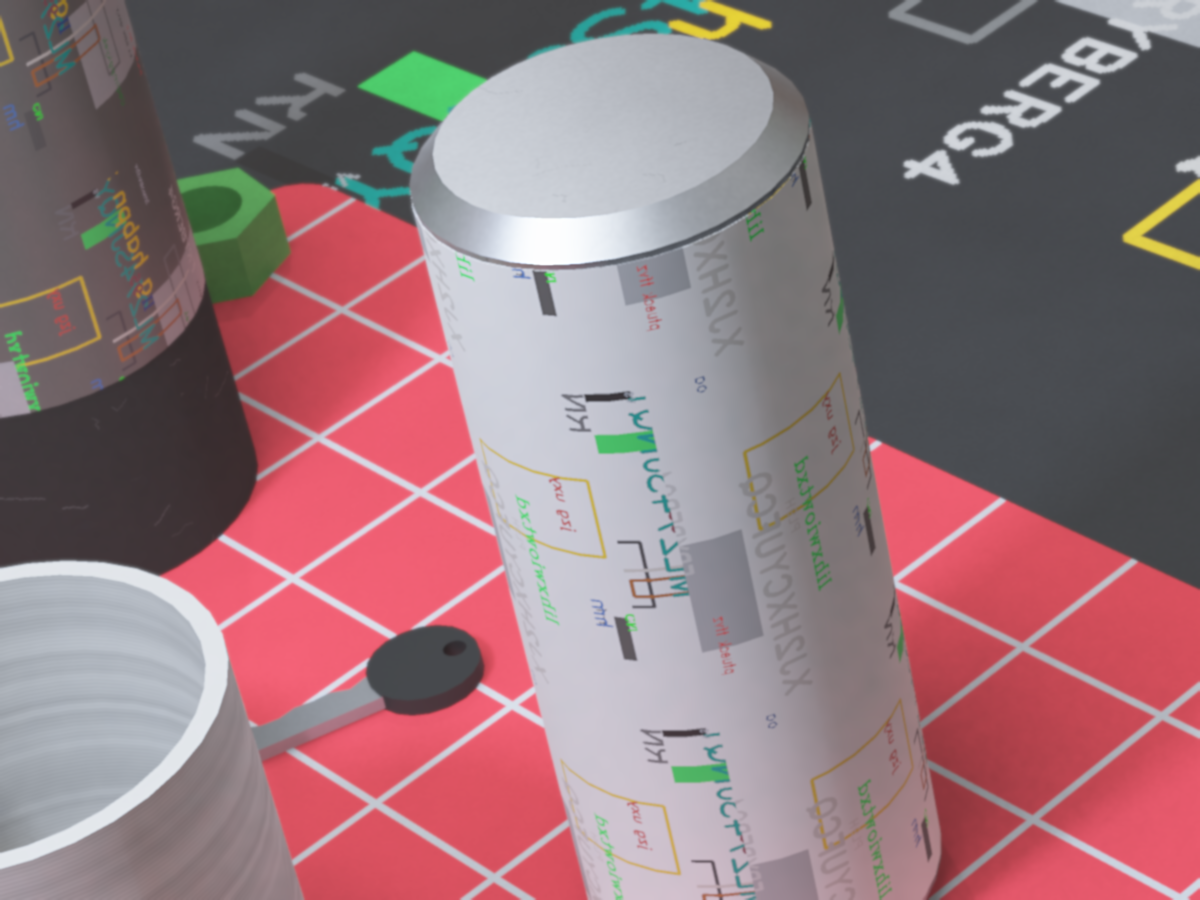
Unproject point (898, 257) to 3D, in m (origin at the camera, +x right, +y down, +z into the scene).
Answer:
(0.055, -0.035, 0.722)

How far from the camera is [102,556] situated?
2.220 feet

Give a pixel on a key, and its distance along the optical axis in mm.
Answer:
[389,684], 641 mm

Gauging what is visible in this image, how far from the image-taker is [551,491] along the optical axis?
1.705ft

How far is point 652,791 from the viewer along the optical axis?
1.794ft

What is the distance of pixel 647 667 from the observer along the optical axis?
53.3cm

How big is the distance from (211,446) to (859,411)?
18.0 cm

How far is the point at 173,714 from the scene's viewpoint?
1.831ft

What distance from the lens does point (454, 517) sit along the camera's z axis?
68.1 centimetres

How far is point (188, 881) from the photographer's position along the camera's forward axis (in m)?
0.517

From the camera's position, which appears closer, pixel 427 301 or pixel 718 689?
pixel 718 689

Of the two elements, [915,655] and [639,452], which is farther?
[915,655]

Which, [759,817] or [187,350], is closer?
[759,817]

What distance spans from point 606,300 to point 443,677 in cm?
15.5

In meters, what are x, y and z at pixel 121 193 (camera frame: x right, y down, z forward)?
(-0.079, -0.042, 0.649)

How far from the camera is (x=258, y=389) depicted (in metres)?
0.725

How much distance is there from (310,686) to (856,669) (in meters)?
0.135

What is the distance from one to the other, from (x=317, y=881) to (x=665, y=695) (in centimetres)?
9.7
